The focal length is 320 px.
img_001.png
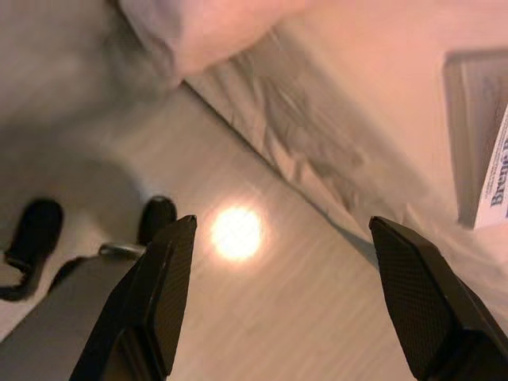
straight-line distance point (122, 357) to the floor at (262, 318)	73.4 cm.
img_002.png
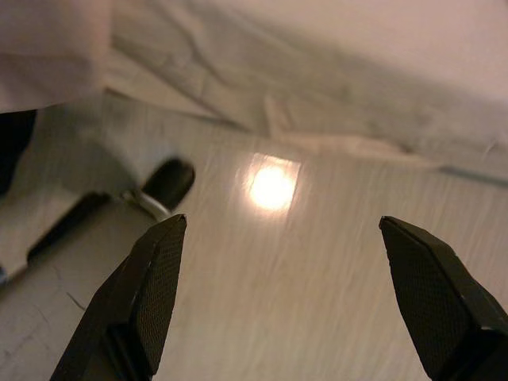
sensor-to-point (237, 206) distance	66.6 cm.
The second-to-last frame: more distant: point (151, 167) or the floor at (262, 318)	The floor at (262, 318).
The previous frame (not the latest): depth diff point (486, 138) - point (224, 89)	-13.6 cm.
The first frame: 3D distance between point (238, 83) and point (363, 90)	15.4 cm.
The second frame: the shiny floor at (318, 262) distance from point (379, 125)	46.9 cm.
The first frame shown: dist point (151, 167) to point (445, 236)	51.8 cm.
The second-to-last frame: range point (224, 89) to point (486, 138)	28.6 cm.
